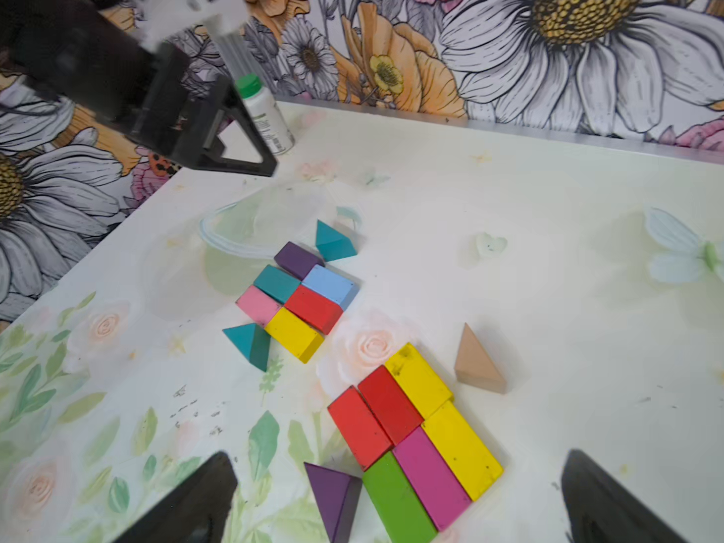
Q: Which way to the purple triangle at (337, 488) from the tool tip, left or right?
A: left
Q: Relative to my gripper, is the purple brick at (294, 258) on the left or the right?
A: left
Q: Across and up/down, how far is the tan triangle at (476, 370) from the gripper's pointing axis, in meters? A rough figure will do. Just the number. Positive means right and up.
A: [0.06, -0.09]
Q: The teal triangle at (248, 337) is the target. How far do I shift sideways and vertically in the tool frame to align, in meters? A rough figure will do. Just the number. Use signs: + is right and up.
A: [-0.15, -0.11]
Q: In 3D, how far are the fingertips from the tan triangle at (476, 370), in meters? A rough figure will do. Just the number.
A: 0.18
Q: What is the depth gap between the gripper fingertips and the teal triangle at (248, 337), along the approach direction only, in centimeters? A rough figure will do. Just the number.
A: 21
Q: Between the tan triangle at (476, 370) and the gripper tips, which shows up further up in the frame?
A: the tan triangle at (476, 370)
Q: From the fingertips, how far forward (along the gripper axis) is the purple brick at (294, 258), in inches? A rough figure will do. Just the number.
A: 12
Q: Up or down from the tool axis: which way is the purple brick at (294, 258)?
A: down
